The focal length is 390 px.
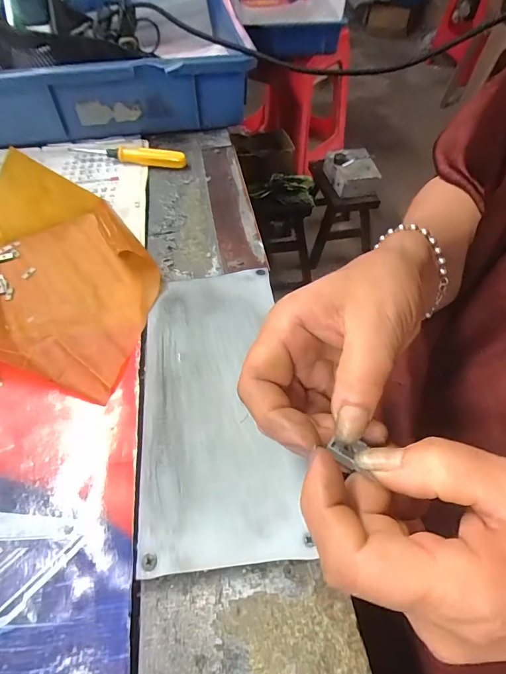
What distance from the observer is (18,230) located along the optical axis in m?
0.351

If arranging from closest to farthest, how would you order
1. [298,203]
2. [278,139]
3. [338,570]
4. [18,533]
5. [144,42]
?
1. [338,570]
2. [18,533]
3. [144,42]
4. [298,203]
5. [278,139]

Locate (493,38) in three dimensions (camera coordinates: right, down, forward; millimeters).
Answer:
(969, -1207, 1592)

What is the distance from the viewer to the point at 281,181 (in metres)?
0.988

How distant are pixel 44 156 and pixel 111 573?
43.8cm

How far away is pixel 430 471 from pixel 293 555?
87 millimetres

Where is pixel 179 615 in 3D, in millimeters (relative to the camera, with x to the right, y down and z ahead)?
(-34, 130, 184)

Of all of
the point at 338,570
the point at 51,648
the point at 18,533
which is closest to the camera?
the point at 338,570

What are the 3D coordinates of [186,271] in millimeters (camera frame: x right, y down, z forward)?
(-55, -54, 323)

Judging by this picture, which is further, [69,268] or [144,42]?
[144,42]

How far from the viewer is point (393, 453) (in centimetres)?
15.9

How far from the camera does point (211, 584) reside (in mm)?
191

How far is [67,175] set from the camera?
42.5 centimetres

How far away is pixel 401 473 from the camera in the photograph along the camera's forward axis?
0.493 feet

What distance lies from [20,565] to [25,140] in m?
0.447

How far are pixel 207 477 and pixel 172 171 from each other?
331 mm

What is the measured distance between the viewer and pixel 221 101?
18.92 inches

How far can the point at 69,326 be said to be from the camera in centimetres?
28.6

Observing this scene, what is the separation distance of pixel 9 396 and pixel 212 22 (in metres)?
0.618

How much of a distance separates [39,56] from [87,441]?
0.465 m

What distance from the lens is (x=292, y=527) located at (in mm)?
199

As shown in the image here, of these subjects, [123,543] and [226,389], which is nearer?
[123,543]

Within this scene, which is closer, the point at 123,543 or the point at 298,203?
the point at 123,543
